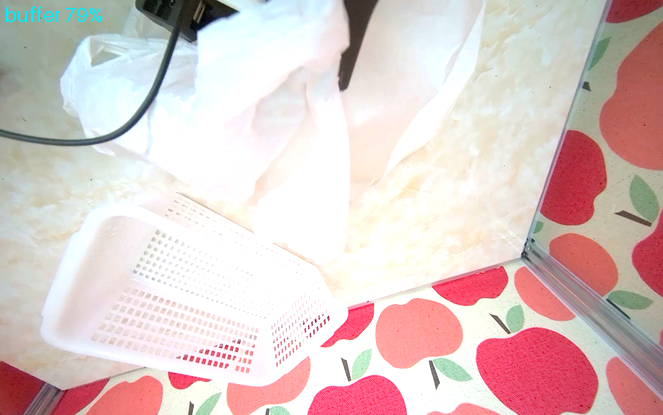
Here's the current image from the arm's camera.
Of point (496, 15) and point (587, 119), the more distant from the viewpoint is point (587, 119).
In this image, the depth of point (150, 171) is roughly 318 millimeters.
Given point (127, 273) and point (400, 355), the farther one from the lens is point (400, 355).
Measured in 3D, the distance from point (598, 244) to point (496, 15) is 440 millimeters.
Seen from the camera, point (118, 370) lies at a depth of 530 millimeters.
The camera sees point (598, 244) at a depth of 440 millimeters.
